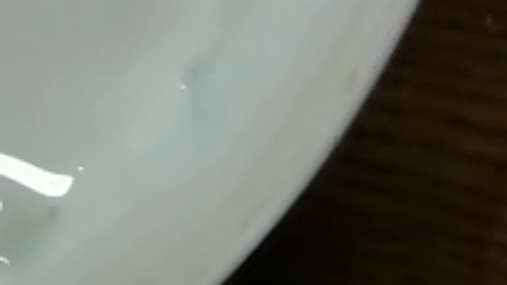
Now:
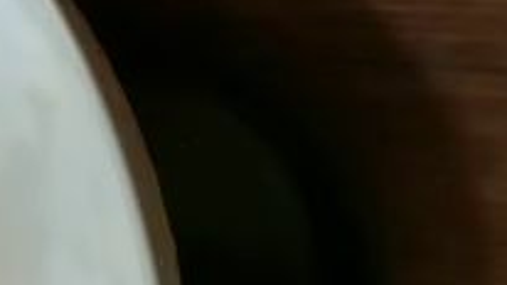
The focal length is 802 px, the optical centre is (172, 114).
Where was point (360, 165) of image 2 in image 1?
out of view
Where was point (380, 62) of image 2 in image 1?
out of view
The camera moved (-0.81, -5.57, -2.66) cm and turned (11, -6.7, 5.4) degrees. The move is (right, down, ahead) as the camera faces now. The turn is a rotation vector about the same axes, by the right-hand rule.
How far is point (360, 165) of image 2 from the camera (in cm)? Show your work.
In image 1: out of view, so can't triangulate
Estimated depth ≈ 12.9 cm
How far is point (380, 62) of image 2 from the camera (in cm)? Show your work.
In image 1: out of view, so can't triangulate
Estimated depth ≈ 13.0 cm
